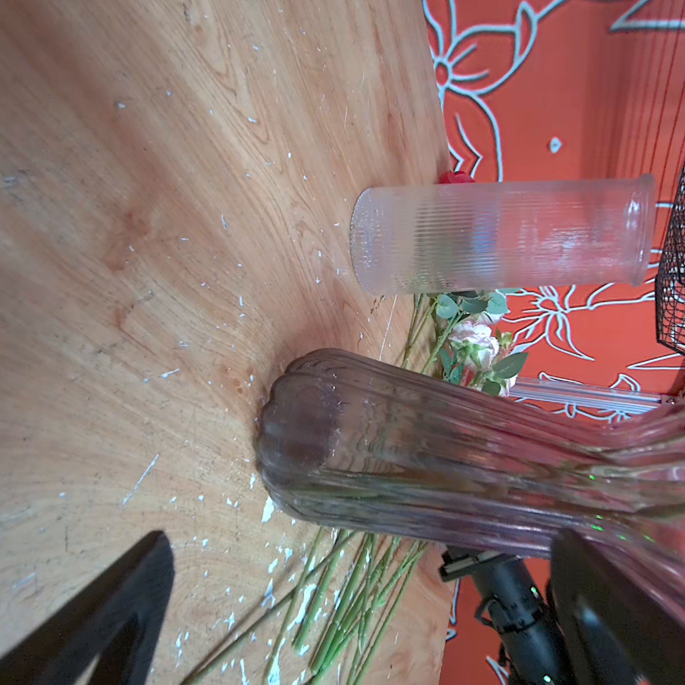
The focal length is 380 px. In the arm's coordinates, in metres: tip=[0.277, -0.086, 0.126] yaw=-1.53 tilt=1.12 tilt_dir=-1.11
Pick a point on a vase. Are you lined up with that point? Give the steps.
Vase: at (390, 450)
Spot straight below the gripper: (88, 459)
Offset right in the image: about 0.097 m
Offset up in the image: about -0.016 m, ignoring height (the point only appears above the landing spot because of the viewpoint)
Image right, in the arm's axes = (cos(yaw), sin(yaw)) = (cos(-1.53), sin(-1.53)) = (0.041, -0.999)
Image up, in the arm's axes = (-sin(yaw), cos(yaw)) = (0.999, 0.041)
Move = offset right * image right + offset up * image up = 0.097 * (0.041, -0.999) + (-0.016) * (0.999, 0.041) = (-0.012, -0.098) m
Target = tip + move = (0.277, -0.086) + (-0.012, -0.098) = (0.265, -0.184) m
Distance to move = sqrt((-0.012)^2 + (-0.098)^2) = 0.099 m
Lined up (within 0.02 m)? 0.099 >= 0.02, so no
